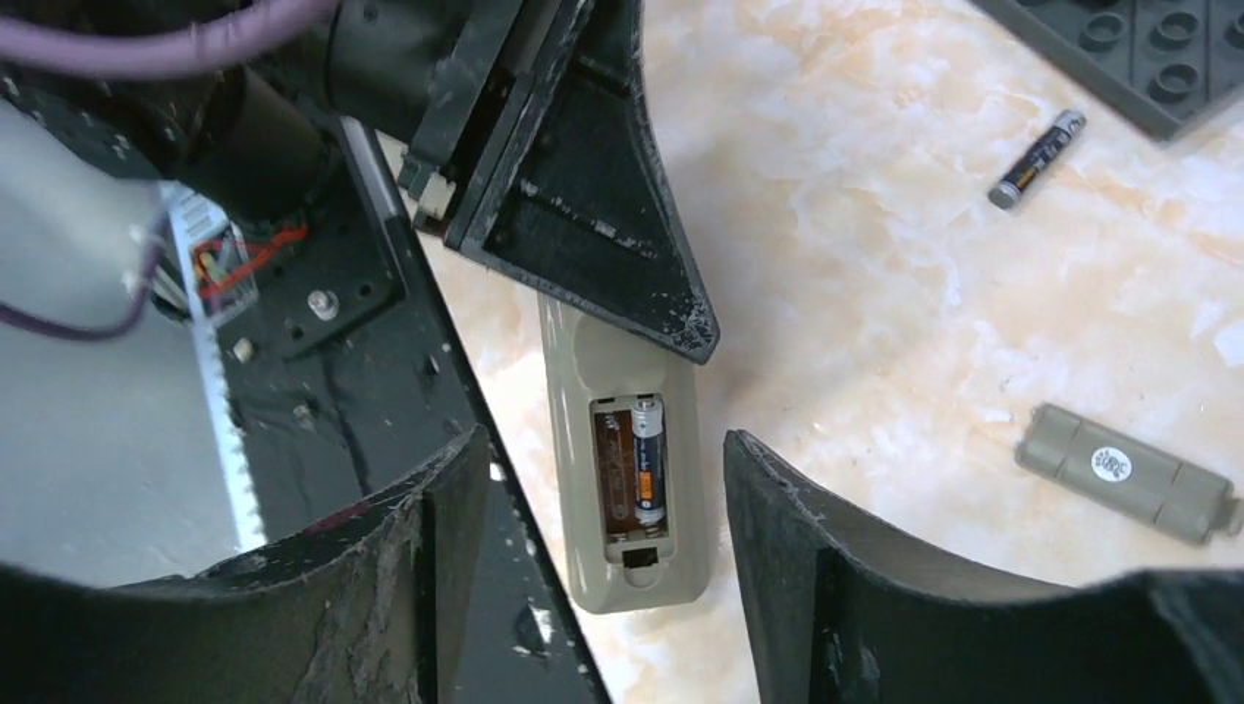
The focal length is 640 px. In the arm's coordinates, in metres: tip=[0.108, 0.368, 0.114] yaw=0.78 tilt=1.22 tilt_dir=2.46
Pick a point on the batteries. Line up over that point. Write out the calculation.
Batteries: at (649, 467)
Spot straight below the gripper: (665, 482)
Offset right in the picture ~ -0.004 m
Offset up in the picture ~ 0.004 m
Picture right, in the arm's axes = (cos(yaw), sin(yaw)) = (cos(0.78), sin(0.78)) = (0.711, 0.703)
Picture up, in the arm's axes = (-sin(yaw), cos(yaw)) = (-0.703, 0.711)
Move = offset right * picture right + offset up * picture up = -0.004 * (0.711, 0.703) + 0.004 * (-0.703, 0.711) = (-0.006, 0.000) m
Target = tip + move = (0.108, 0.368) + (-0.006, 0.000) = (0.102, 0.368) m
Distance to move = sqrt((-0.006)**2 + 0.000**2) = 0.006 m
Lined up to begin with (within 0.02 m)? 0.006 < 0.02, so yes
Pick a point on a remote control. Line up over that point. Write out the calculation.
Remote control: at (624, 506)
Spot straight below the gripper: (665, 482)
Offset right in the picture ~ -0.014 m
Offset up in the picture ~ -0.007 m
Picture right, in the arm's axes = (cos(yaw), sin(yaw)) = (cos(0.78), sin(0.78)) = (0.711, 0.703)
Picture up, in the arm's axes = (-sin(yaw), cos(yaw)) = (-0.703, 0.711)
Move = offset right * picture right + offset up * picture up = -0.014 * (0.711, 0.703) + (-0.007) * (-0.703, 0.711) = (-0.005, -0.015) m
Target = tip + move = (0.108, 0.368) + (-0.005, -0.015) = (0.103, 0.353) m
Distance to move = sqrt((-0.005)**2 + (-0.015)**2) = 0.016 m
Lined up to begin with (within 0.02 m)? 0.016 < 0.02, so yes
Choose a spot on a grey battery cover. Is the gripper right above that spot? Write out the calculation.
Grey battery cover: at (1127, 470)
Spot straight below the gripper: (665, 482)
Offset right in the picture ~ 0.146 m
Offset up in the picture ~ 0.003 m
Picture right, in the arm's axes = (cos(yaw), sin(yaw)) = (cos(0.78), sin(0.78)) = (0.711, 0.703)
Picture up, in the arm's axes = (-sin(yaw), cos(yaw)) = (-0.703, 0.711)
Move = offset right * picture right + offset up * picture up = 0.146 * (0.711, 0.703) + 0.003 * (-0.703, 0.711) = (0.102, 0.105) m
Target = tip + move = (0.108, 0.368) + (0.102, 0.105) = (0.210, 0.473) m
Distance to move = sqrt(0.102**2 + 0.105**2) = 0.146 m
Lined up (within 0.02 m)? 0.146 >= 0.02, so no
